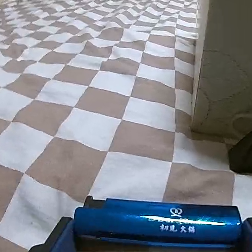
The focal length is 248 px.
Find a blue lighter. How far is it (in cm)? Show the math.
Pixel: (157, 222)
Endpoints: (156, 246), (158, 202)
Span in the image = sqrt((158 - 156)^2 + (246 - 202)^2) = 44 px
Real span ≈ 2.0 cm
Distance from the camera = focal length * real span / span in the image = 248 * 2.0 / 44 = 11.3 cm
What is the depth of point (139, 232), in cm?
10.5
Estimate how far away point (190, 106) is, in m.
0.211
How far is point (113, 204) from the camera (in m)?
0.113
